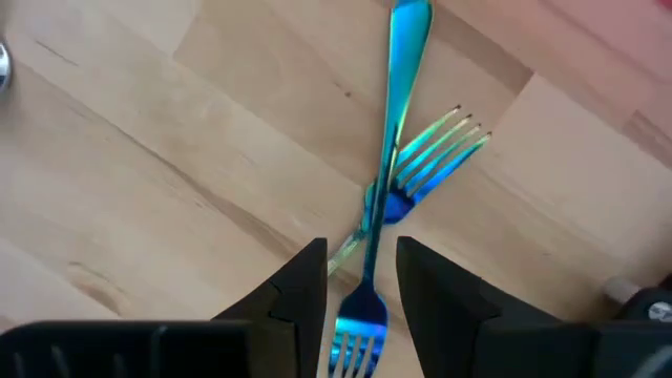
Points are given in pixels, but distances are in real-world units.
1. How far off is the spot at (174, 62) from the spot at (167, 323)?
16.7 centimeters
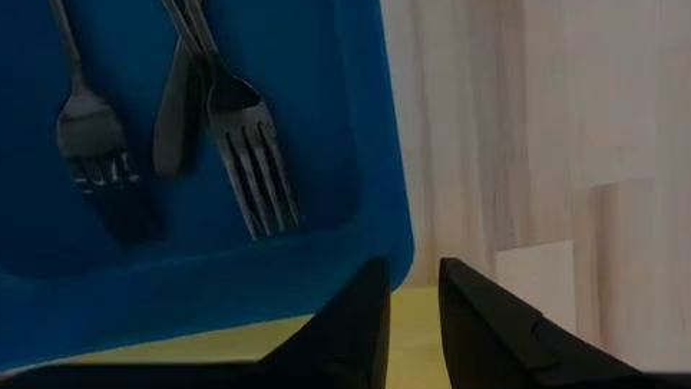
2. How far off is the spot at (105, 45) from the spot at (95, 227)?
7.8 centimeters
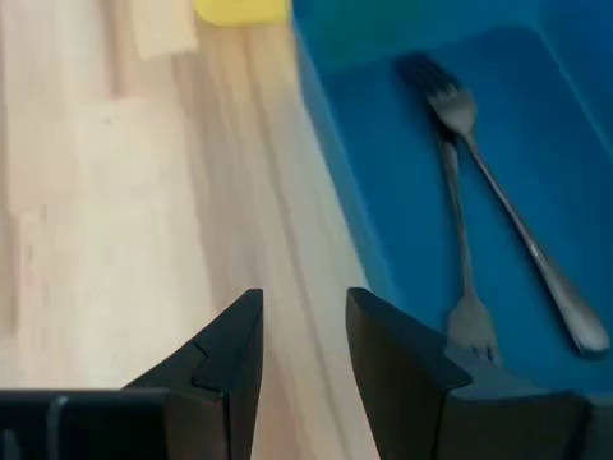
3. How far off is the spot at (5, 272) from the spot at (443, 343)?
24.6 centimeters
